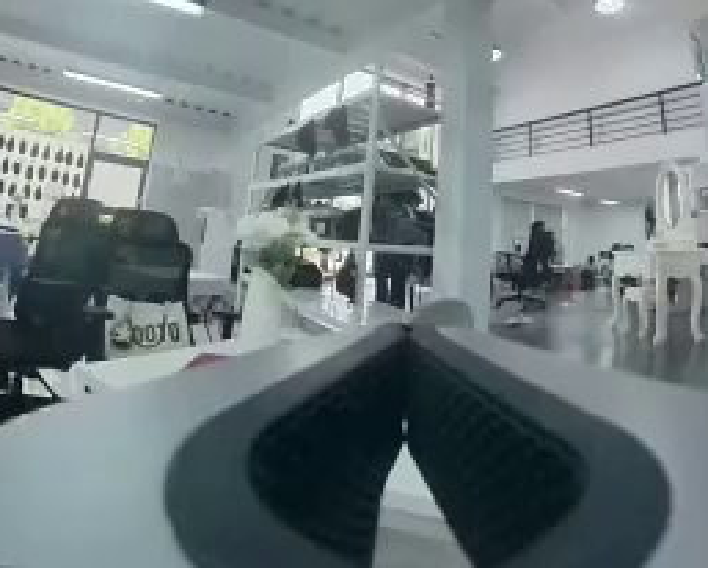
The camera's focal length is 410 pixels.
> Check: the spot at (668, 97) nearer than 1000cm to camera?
yes
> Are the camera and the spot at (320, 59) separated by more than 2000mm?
yes
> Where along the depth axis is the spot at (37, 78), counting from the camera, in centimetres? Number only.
414.6
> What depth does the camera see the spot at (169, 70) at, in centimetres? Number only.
406.5
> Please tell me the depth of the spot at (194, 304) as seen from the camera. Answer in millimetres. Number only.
3338
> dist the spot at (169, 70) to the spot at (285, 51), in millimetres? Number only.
1448
